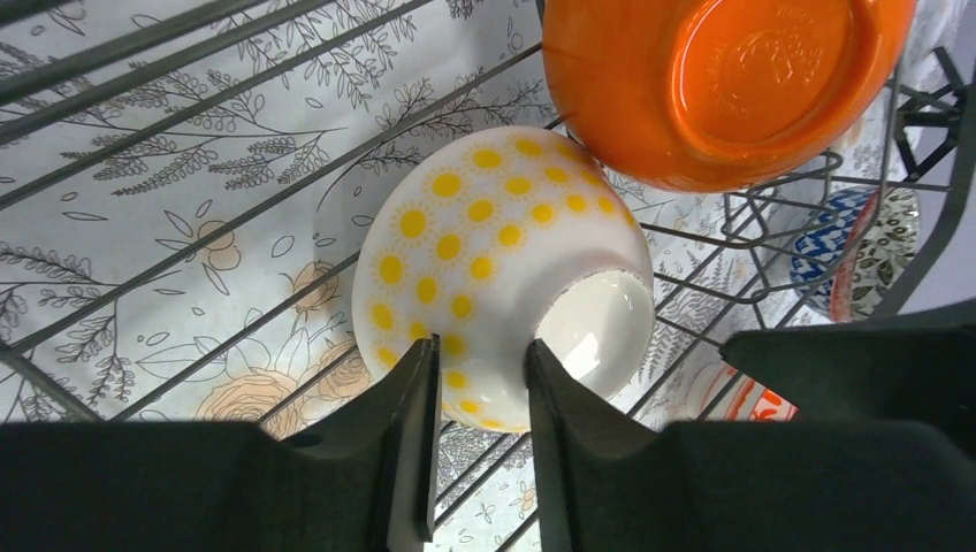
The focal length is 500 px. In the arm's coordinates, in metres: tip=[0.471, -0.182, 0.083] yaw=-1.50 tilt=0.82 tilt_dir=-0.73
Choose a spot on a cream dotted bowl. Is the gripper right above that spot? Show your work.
Cream dotted bowl: at (506, 259)
Going straight down, the gripper lands at: (483, 343)
Offset right in the picture ≈ 0.004 m
Offset up in the picture ≈ 0.028 m
Picture right, in the arm's axes = (cos(yaw), sin(yaw)) = (cos(-1.50), sin(-1.50)) = (0.071, -0.997)
Picture up, in the arm's axes = (-sin(yaw), cos(yaw)) = (0.997, 0.071)
Move = offset right × picture right + offset up × picture up = 0.004 × (0.071, -0.997) + 0.028 × (0.997, 0.071) = (0.028, -0.002) m
Goal = tip + move = (0.471, -0.182) + (0.028, -0.002) = (0.499, -0.184) m
Length of the move = √(0.028² + (-0.002)²) = 0.028 m
Lined up (within 0.02 m)? 0.028 ≥ 0.02, so no
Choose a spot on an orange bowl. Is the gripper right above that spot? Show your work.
Orange bowl: at (709, 89)
Going straight down, the gripper lands at: (483, 343)
Offset right in the picture ≈ 0.055 m
Offset up in the picture ≈ 0.073 m
Picture right, in the arm's axes = (cos(yaw), sin(yaw)) = (cos(-1.50), sin(-1.50)) = (0.071, -0.997)
Picture up, in the arm's axes = (-sin(yaw), cos(yaw)) = (0.997, 0.071)
Move = offset right × picture right + offset up × picture up = 0.055 × (0.071, -0.997) + 0.073 × (0.997, 0.071) = (0.077, -0.050) m
Goal = tip + move = (0.471, -0.182) + (0.077, -0.050) = (0.548, -0.232) m
Length of the move = √(0.077² + (-0.050)²) = 0.092 m
Lined up (within 0.02 m)? 0.092 ≥ 0.02, so no
